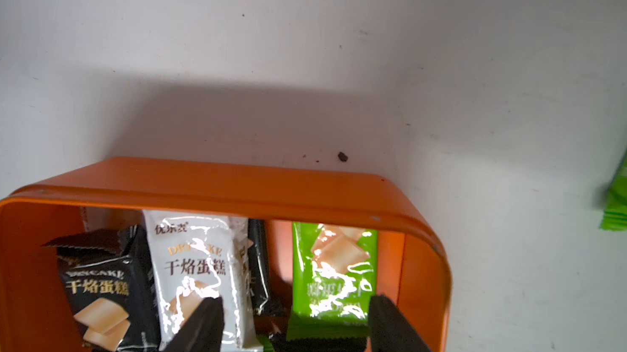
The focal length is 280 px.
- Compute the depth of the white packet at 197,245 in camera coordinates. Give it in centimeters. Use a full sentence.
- Looking through the camera, the white packet at 197,245 is about 13.3 cm away.
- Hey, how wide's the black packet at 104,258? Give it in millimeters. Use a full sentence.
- A gripper closing on the black packet at 104,258 needs an opening of about 41 mm.
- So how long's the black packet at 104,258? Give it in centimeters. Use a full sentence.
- The physical length of the black packet at 104,258 comes to roughly 6.1 cm.
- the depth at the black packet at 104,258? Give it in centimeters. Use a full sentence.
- The black packet at 104,258 lies at roughly 13.3 cm from the camera.
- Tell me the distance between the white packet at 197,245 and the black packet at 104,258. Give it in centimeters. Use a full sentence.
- The white packet at 197,245 and the black packet at 104,258 sit about 4.4 cm from each other.
